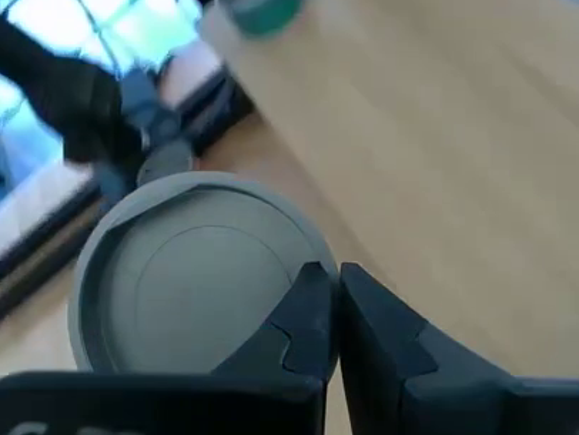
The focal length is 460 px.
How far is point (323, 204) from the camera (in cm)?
46.7
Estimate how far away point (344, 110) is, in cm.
31.9
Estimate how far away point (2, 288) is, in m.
0.599
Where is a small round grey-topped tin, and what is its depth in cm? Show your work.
Location: (198, 248)
Opposite edges: (74, 356), (281, 198)
Apparent size = √((281 - 74)² + (356 - 198)²) = 260 px
Real size ≈ 6.3 cm
Depth = focal length × real size / apparent size = 460 × 6.3 / 260 = 11.1 cm
